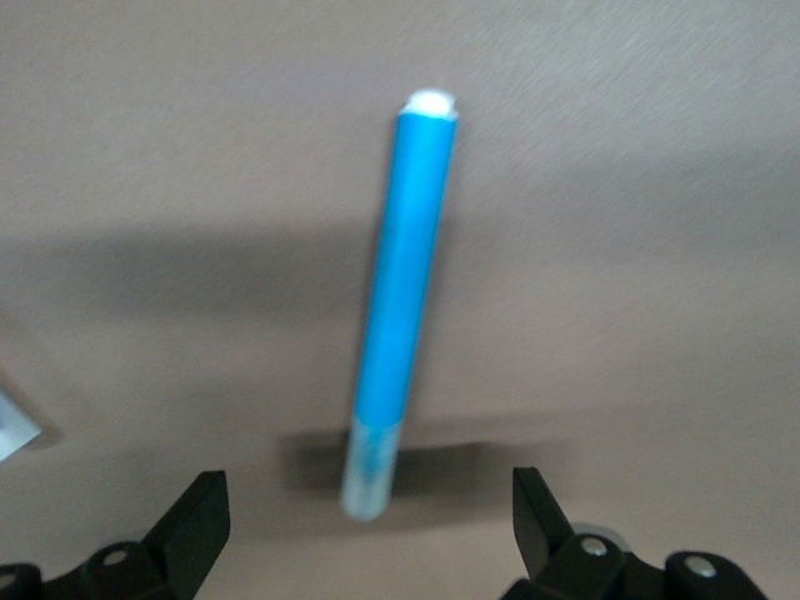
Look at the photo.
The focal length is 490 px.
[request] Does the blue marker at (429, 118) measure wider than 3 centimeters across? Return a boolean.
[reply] false
